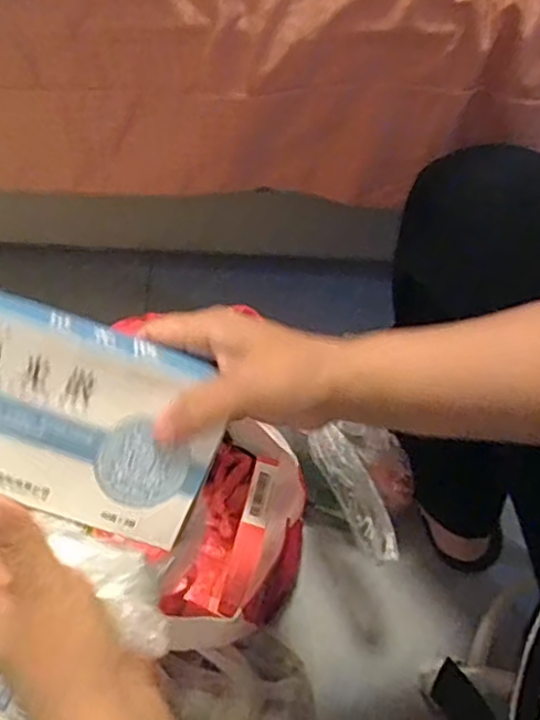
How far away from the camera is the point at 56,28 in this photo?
478mm

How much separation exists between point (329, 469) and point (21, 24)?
469 millimetres

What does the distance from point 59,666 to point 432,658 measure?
1.824 feet

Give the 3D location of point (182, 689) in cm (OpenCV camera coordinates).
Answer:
(-8.3, 29.0, 63.9)

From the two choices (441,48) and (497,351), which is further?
(441,48)

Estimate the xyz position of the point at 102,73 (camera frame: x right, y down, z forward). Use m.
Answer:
(-0.143, -0.245, 0.513)

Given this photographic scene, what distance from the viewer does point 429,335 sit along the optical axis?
366mm

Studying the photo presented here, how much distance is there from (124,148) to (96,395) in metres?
0.33

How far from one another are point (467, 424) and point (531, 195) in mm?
211

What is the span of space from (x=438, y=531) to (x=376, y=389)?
45.4 centimetres

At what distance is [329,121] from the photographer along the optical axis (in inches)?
21.74

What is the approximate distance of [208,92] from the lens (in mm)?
528

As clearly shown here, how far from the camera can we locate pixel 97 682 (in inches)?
11.76

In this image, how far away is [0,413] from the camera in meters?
0.33

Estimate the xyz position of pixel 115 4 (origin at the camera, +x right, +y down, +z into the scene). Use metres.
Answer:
(-0.122, -0.279, 0.467)

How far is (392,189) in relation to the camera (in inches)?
24.30

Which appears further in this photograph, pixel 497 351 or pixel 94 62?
pixel 94 62

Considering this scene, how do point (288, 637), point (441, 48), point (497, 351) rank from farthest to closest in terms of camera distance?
point (288, 637), point (441, 48), point (497, 351)

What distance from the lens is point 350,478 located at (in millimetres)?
629

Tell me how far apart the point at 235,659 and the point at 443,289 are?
36.7 centimetres

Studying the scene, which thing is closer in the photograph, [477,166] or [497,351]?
[497,351]

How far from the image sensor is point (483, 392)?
0.36 meters

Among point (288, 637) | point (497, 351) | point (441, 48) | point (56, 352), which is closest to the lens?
point (56, 352)
